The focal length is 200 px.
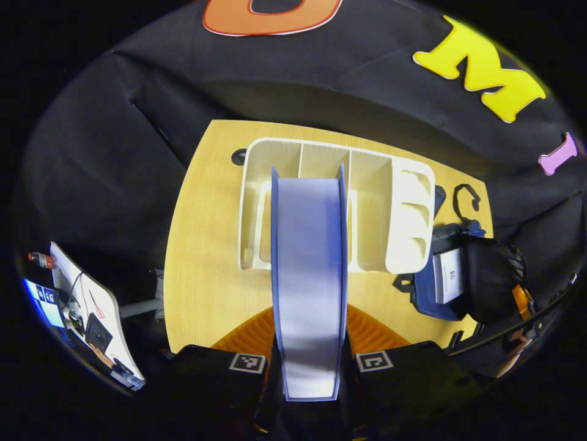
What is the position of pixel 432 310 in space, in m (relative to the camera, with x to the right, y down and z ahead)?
(0.386, 0.293, 0.385)

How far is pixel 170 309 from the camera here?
13.82 inches

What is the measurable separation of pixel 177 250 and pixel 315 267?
40.2 cm

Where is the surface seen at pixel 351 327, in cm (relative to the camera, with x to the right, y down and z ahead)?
(3.3, 7.2, 9.4)

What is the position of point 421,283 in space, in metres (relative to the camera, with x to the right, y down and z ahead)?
(0.339, 0.192, 0.411)

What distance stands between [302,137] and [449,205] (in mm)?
533

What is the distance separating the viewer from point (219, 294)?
0.37 m

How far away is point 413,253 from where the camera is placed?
0.999ft

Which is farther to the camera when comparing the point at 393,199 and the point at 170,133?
the point at 170,133

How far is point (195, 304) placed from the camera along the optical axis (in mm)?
362

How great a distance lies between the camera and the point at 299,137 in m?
0.47

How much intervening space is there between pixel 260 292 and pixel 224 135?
0.45 meters

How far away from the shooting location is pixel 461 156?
0.44 m

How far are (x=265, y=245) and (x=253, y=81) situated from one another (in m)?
0.42

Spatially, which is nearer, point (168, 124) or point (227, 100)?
point (227, 100)

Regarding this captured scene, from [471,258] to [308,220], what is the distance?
57.2 cm

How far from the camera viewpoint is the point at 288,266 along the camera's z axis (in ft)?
0.33

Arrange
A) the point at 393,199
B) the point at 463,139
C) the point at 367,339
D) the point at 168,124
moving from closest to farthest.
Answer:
the point at 367,339
the point at 393,199
the point at 463,139
the point at 168,124

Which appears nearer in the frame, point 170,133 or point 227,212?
point 227,212

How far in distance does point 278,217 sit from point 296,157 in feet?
0.80

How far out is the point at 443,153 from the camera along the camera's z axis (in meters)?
0.46

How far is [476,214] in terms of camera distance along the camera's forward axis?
50.0 cm

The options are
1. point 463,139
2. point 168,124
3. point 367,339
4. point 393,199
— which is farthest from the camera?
point 168,124
